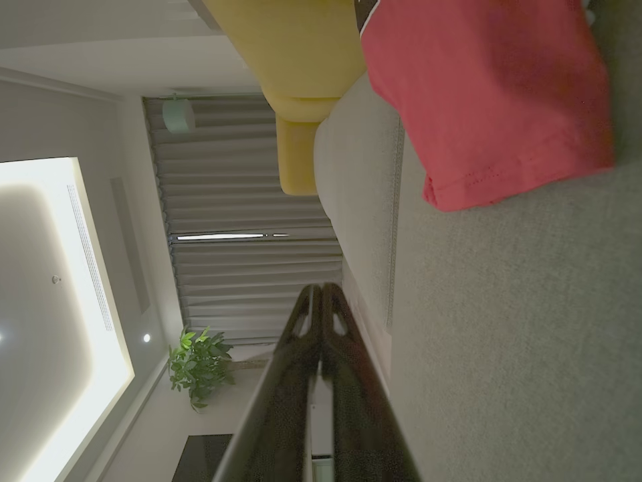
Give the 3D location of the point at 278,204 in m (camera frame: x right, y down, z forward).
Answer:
(-0.481, -0.407, 3.762)

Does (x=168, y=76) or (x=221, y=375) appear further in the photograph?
(x=221, y=375)

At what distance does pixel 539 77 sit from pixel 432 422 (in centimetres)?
26.0

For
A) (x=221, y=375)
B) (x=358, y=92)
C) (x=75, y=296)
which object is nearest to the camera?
(x=358, y=92)

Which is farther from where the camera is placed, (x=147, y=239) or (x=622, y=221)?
(x=147, y=239)

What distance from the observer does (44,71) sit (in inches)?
82.40

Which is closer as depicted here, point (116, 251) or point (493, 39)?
point (493, 39)

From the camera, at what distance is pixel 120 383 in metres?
2.870

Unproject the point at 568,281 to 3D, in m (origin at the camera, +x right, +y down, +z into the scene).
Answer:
(0.105, 0.017, 0.137)

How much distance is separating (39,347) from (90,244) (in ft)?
2.929

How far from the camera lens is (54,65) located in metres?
1.972

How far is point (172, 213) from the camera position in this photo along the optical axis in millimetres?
3735

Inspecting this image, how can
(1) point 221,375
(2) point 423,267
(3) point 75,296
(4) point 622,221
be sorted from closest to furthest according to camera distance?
1. (4) point 622,221
2. (2) point 423,267
3. (3) point 75,296
4. (1) point 221,375

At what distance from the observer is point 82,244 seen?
257.9cm

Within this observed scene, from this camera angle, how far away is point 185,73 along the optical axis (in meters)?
2.423

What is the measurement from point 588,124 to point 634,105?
0.017 meters

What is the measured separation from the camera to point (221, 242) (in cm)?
384.2

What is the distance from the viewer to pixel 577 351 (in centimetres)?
13.2

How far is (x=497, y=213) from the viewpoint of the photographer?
185mm

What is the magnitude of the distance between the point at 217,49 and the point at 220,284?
8.986ft

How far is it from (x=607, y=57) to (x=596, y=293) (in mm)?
88

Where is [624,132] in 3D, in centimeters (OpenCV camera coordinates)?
(10.6, -3.8, 11.5)

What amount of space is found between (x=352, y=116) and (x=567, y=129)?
739 mm
